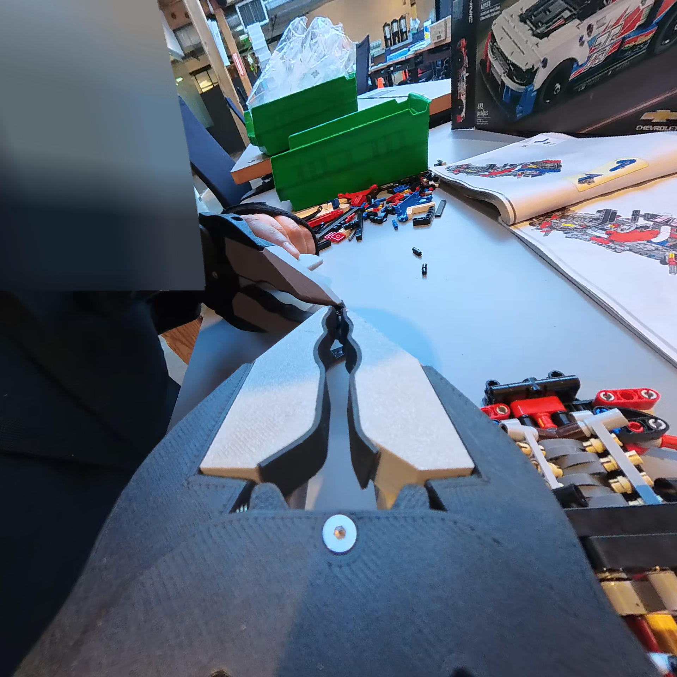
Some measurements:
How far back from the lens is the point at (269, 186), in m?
0.800 meters
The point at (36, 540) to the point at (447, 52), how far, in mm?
3967 millimeters
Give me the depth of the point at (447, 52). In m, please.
2.682 meters
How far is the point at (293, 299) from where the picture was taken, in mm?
237 millimeters
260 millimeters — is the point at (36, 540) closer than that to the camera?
yep
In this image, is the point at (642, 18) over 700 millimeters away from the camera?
nope
